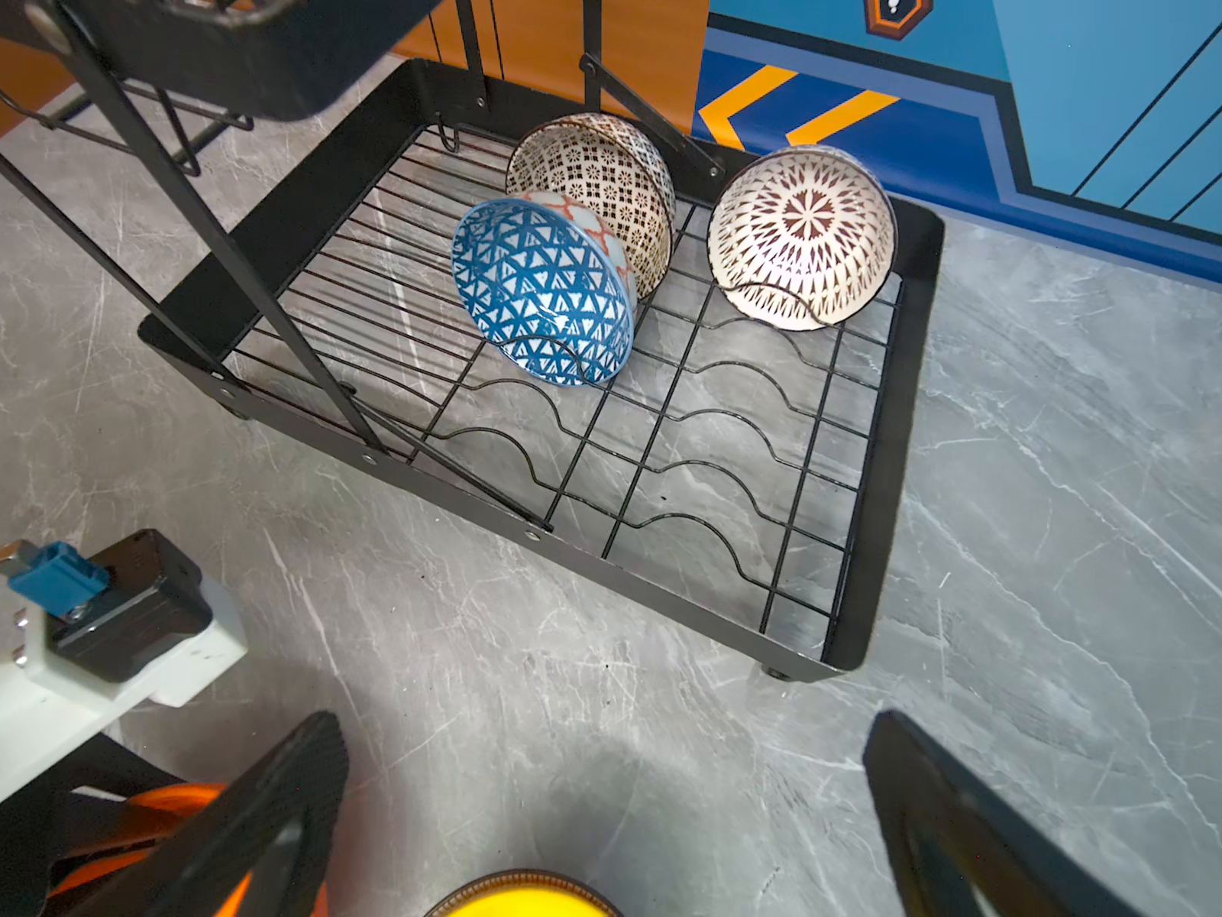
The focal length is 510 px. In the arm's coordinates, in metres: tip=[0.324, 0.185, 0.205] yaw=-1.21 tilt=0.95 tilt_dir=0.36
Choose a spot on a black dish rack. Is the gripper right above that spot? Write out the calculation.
Black dish rack: pixel (883, 477)
Where the gripper would land: (617, 740)
Error right in the picture ≈ 0.145 m
Error up in the picture ≈ 0.122 m
Picture right, in the arm's axes = (cos(yaw), sin(yaw)) = (cos(-1.21), sin(-1.21)) = (0.353, -0.936)
Picture up, in the arm's axes = (-sin(yaw), cos(yaw)) = (0.936, 0.353)
Move = error right × picture right + error up × picture up = 0.145 × (0.353, -0.936) + 0.122 × (0.936, 0.353) = (0.165, -0.093) m
Goal = tip + move = (0.324, 0.185) + (0.165, -0.093) = (0.489, 0.092) m
Length of the move = √(0.165² + (-0.093)²) = 0.189 m
Lined up (within 0.02 m)? 0.189 ≥ 0.02, so no
